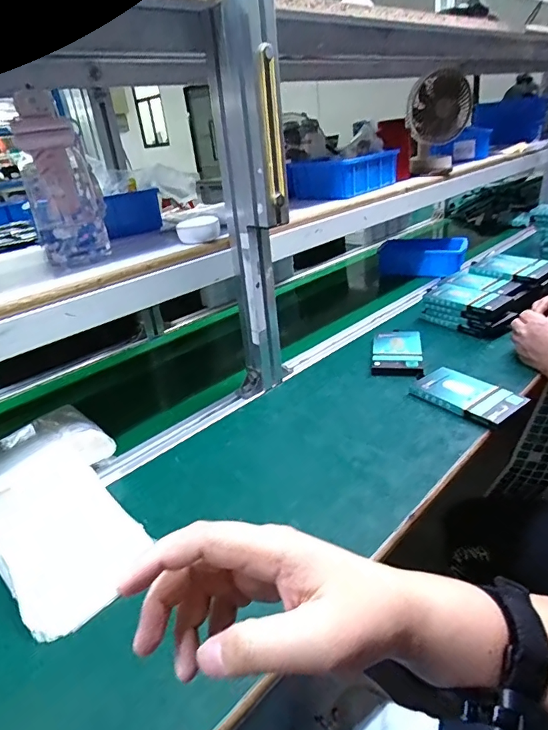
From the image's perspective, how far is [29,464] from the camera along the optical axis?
0.525 meters

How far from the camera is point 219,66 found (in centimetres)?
51.9

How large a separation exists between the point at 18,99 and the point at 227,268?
305mm

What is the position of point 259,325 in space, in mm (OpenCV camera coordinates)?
(-22, -58, 673)

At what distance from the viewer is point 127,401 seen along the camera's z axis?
1.030 m

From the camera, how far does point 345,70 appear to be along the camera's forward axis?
3.774 feet

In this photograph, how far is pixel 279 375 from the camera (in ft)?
2.453

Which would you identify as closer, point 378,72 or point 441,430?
point 441,430

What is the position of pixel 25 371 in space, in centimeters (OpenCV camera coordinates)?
(-46.5, 1.3, 86.1)

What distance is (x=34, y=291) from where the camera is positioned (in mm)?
500

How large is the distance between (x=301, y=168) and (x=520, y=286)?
46.2 centimetres

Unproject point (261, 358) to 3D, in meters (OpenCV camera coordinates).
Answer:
(-0.020, -0.010, 0.701)

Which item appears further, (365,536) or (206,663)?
(365,536)

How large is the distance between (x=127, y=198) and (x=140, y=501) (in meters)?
0.478

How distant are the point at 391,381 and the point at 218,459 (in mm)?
284

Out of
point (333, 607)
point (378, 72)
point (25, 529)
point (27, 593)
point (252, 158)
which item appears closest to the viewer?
point (333, 607)

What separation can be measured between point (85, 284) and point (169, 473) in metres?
0.243

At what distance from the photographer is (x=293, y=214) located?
751 millimetres

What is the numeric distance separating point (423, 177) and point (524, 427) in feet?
1.779

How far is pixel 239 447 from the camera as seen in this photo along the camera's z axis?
61.7cm

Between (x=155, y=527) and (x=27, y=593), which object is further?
(x=155, y=527)

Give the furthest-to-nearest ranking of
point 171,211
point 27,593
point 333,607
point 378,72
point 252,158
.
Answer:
point 378,72 → point 171,211 → point 252,158 → point 27,593 → point 333,607

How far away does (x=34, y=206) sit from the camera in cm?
55.1
